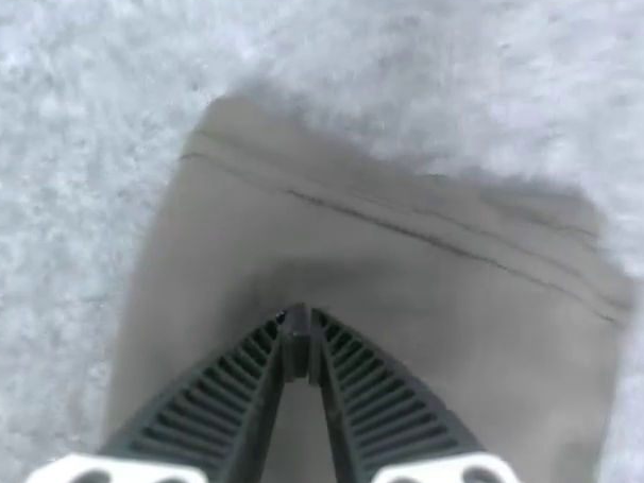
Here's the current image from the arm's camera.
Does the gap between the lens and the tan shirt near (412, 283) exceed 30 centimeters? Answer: No.
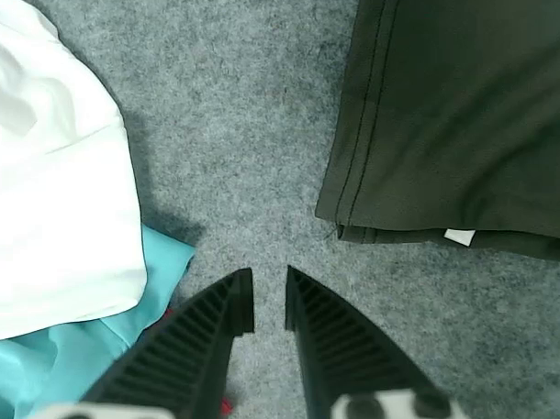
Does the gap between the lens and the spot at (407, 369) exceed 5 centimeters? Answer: Yes.
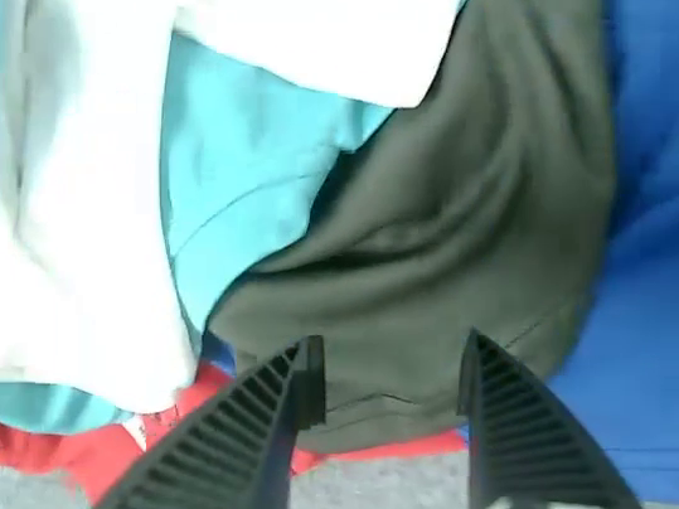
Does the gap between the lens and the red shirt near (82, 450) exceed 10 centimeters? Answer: Yes.
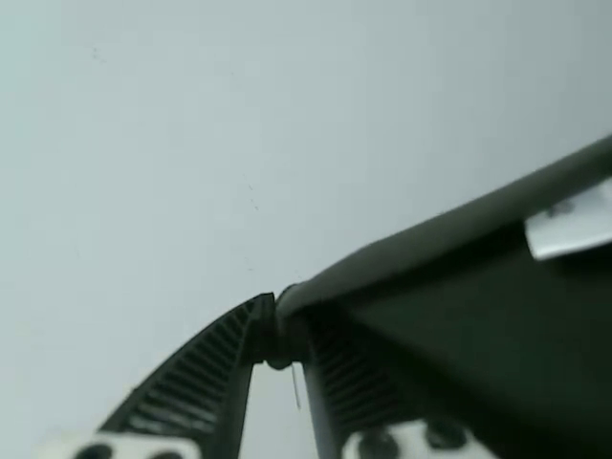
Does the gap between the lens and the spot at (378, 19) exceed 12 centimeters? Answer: Yes.
